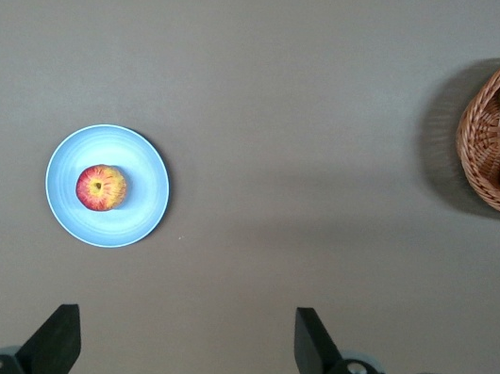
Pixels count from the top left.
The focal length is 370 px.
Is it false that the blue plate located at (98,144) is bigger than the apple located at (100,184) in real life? No.
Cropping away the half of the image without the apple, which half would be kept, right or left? Left.
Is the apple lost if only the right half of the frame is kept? Yes.
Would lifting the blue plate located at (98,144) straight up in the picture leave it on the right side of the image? No.
